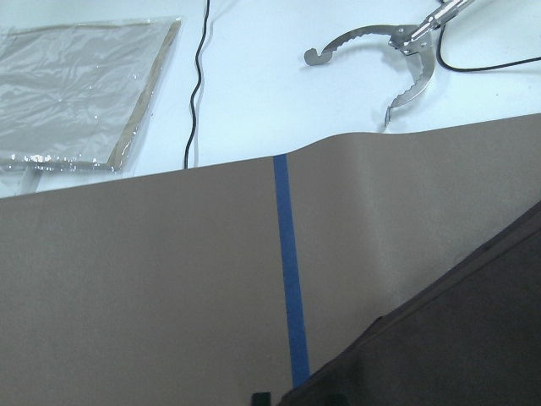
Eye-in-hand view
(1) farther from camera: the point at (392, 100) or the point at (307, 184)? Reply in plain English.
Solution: The point at (392, 100) is further.
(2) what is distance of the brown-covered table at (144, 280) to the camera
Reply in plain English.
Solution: It's about 10.4 inches away.
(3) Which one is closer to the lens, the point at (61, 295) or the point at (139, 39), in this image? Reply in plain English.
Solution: The point at (61, 295), by the look of it.
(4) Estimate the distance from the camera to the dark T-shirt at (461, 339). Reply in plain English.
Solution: About 7.9 inches.
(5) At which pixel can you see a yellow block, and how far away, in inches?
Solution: I can't see the yellow block here.
